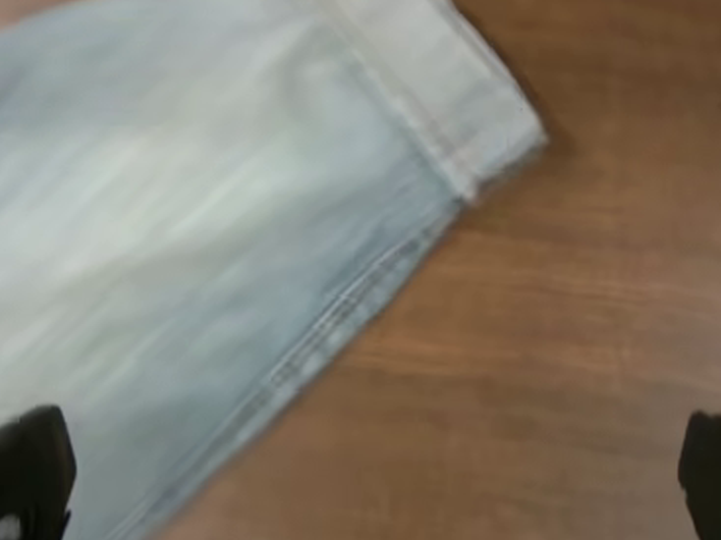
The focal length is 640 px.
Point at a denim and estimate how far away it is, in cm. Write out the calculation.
Location: (105, 230)
Edge pixels: (27, 18), (211, 474)
Size in pixels = √((211 − 27)² + (474 − 18)²) = 492 px
Actual size ≈ 17.5 cm
Distance = focal length × actual size ÷ size in pixels = 640 × 17.5 ÷ 492 = 22.8 cm
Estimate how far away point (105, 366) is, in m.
0.222
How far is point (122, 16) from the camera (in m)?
0.228
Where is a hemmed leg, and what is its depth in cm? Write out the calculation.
Location: (437, 73)
Edge pixels: (29, 17), (212, 473)
Size in pixels = √((212 − 29)² + (473 − 17)²) = 491 px
Actual size ≈ 17.5 cm
Distance = focal length × actual size ÷ size in pixels = 640 × 17.5 ÷ 491 = 22.8 cm
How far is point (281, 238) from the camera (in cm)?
22.4
